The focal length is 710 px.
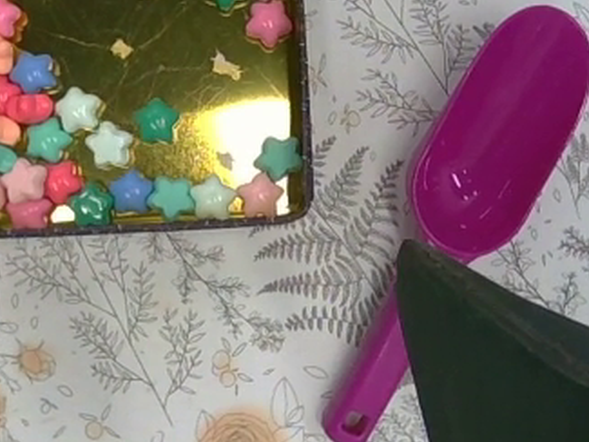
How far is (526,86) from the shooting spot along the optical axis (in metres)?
0.35

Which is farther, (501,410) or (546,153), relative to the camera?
(546,153)

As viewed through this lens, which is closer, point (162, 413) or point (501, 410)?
point (501, 410)

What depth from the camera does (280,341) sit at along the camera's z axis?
382mm

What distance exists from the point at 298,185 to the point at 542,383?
0.27m

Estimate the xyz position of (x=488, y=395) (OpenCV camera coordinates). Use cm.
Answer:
(2.7, 2.5, 10.9)

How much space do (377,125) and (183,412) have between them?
18.3 cm

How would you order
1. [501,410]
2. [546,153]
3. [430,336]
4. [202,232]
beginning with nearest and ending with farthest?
[501,410]
[430,336]
[546,153]
[202,232]

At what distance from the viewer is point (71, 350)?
374mm

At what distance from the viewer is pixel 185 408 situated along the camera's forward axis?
1.243 ft

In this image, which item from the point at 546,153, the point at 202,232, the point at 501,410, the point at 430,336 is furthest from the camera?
the point at 202,232

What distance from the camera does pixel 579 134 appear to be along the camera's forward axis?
1.286 feet

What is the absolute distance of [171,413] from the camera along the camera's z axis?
37.8 centimetres

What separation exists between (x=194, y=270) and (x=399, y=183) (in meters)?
0.12

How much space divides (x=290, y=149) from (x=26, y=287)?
0.522ft

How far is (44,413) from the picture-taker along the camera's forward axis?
1.225ft

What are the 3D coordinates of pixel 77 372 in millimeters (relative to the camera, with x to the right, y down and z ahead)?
(-116, 81, 374)

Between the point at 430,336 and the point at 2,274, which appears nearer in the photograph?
the point at 430,336

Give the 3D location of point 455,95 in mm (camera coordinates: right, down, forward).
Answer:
(74, -59, 339)

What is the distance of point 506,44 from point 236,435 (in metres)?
0.24

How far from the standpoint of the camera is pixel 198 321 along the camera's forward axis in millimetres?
378

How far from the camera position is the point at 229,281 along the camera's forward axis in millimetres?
379
